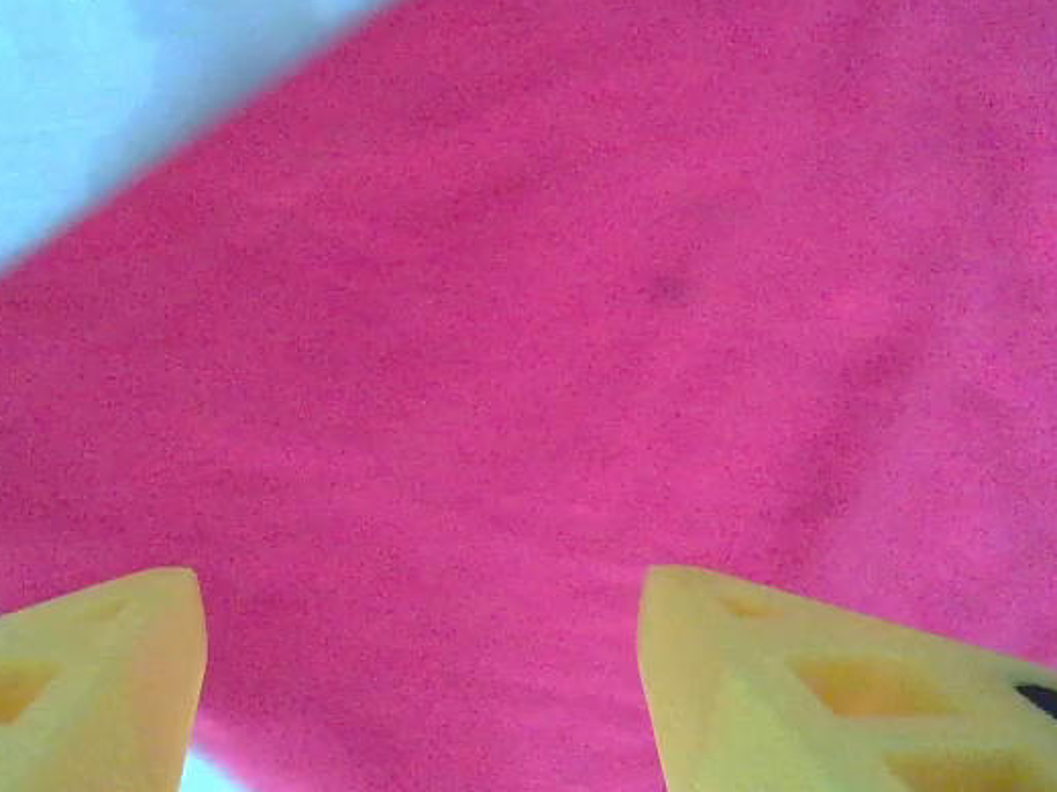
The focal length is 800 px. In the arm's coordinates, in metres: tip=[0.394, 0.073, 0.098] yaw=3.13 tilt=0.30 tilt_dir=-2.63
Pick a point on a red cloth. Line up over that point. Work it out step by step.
Red cloth: at (658, 247)
Where the gripper would land: (320, 369)
Error right in the image ~ 0.073 m
Error up in the image ~ 0.022 m
Image right, in the arm's axes = (cos(yaw), sin(yaw)) = (cos(3.13), sin(3.13)) = (-1.000, 0.012)
Image up, in the arm's axes = (-sin(yaw), cos(yaw)) = (-0.012, -1.000)
Move = error right * image right + error up * image up = 0.073 * (-1.000, 0.012) + 0.022 * (-0.012, -1.000) = (-0.073, -0.021) m
New position = tip + move = (0.394, 0.073) + (-0.073, -0.021) = (0.321, 0.052) m
Length of the move = sqrt((-0.073)**2 + (-0.021)**2) = 0.076 m
Lined up to begin with (within 0.02 m)? 0.076 >= 0.02, so no
